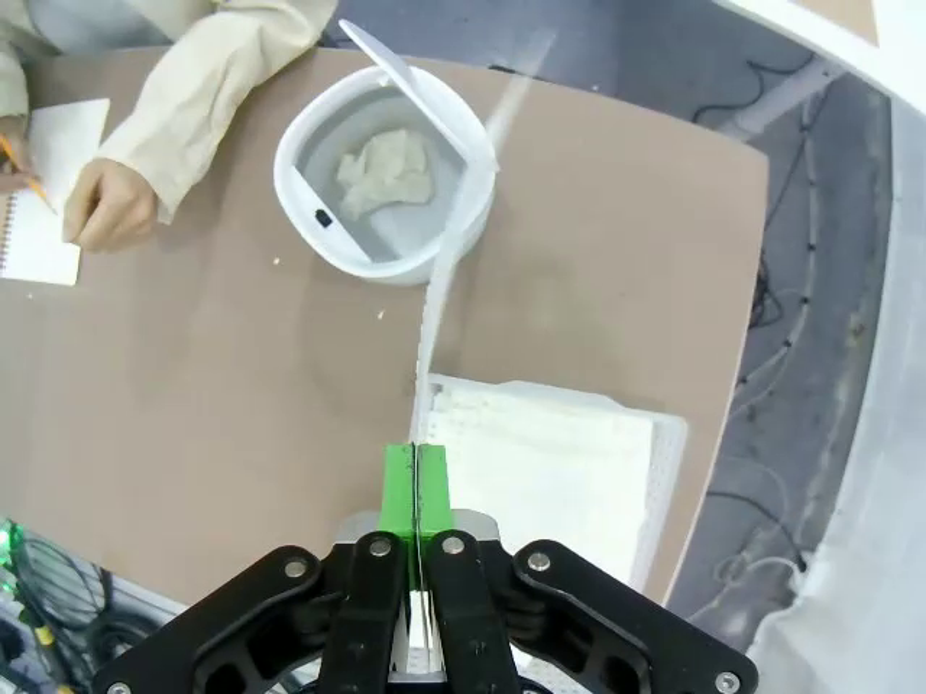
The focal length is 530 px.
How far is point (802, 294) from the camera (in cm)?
131.0
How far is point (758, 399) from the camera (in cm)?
134.1
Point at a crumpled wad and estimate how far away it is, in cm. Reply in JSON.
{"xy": [385, 169], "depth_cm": 40.7}
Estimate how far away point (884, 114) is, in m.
1.243
